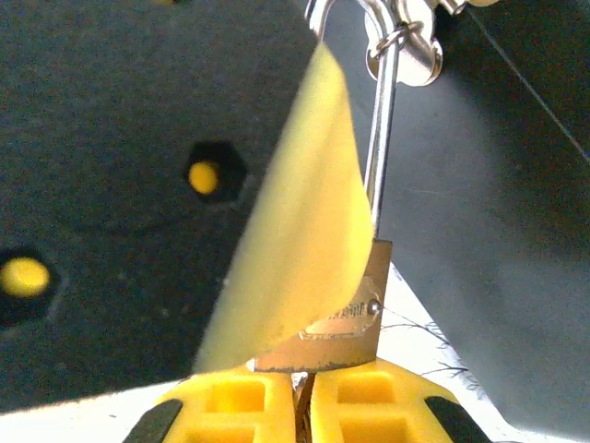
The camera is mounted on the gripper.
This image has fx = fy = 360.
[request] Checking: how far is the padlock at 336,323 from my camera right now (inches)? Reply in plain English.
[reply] Approximately 2.7 in.
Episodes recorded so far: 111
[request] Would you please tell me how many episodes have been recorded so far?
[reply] So far, 111 episodes have been recorded.
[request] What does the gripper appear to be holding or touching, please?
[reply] A brass-coloured padlock
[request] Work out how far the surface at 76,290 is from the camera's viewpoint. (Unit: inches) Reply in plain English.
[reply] 1.0 in or so.
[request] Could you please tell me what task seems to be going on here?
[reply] Handling a padlock
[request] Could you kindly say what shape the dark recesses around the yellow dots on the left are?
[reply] Hexagonal
